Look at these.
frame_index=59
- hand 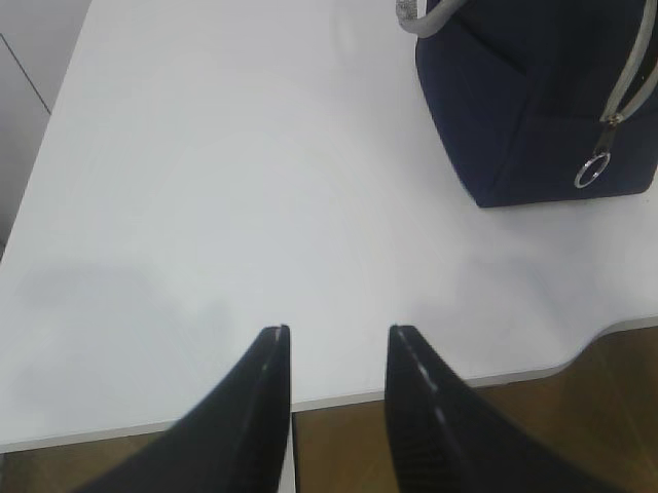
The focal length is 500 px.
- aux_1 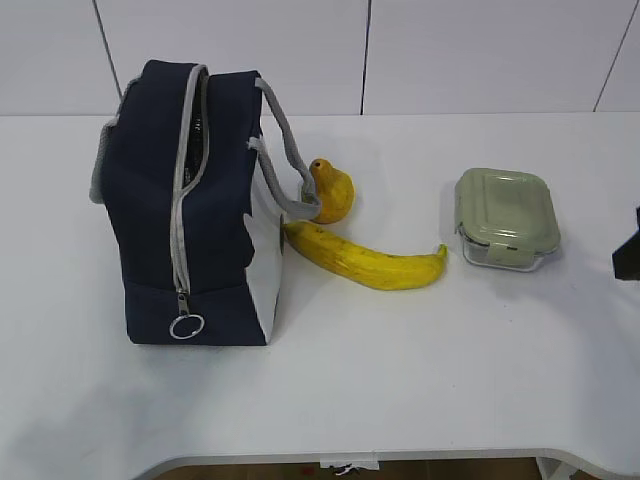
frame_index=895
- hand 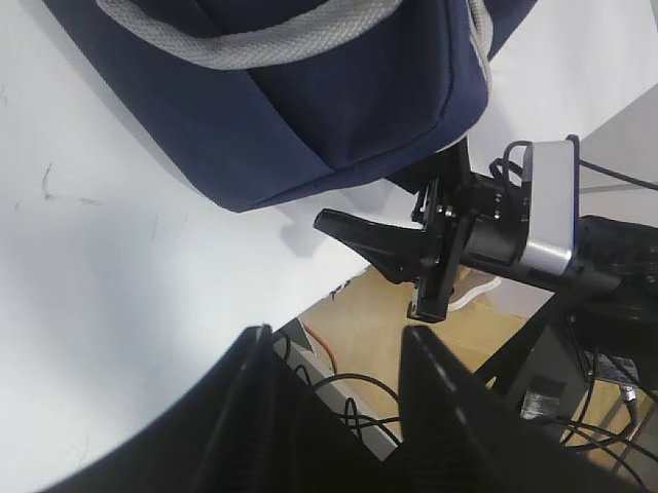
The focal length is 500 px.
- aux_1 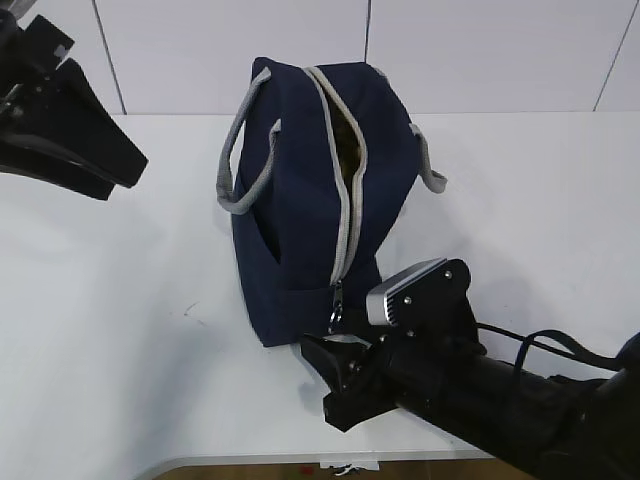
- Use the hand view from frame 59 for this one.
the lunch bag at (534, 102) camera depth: 0.328 m
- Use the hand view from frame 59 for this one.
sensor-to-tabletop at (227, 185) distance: 0.434 m
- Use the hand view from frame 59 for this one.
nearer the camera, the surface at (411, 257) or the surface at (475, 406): the surface at (475, 406)
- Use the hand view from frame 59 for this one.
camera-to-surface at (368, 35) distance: 0.570 m
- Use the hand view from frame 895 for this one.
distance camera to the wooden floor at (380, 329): 1.390 m
